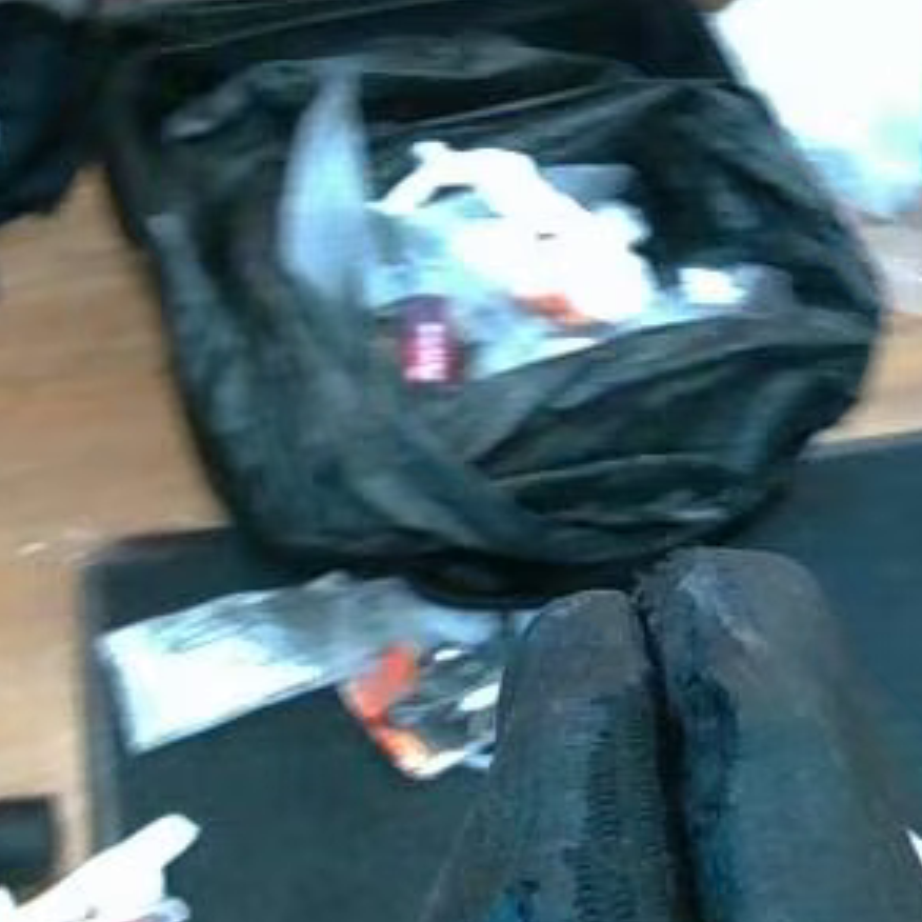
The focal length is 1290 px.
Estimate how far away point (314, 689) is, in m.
0.875
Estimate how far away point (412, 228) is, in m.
0.931
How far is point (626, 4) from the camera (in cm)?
101.7
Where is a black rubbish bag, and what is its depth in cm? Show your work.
Position in the image: (547, 475)
Edges: (169, 333), (838, 217)
Span in pixels = √((838 − 169)² + (333 − 217)²) = 679 px
Physical span ≈ 48.0 cm
Depth = focal length × physical span ÷ span in pixels = 1290 × 48.0 ÷ 679 = 91.2 cm
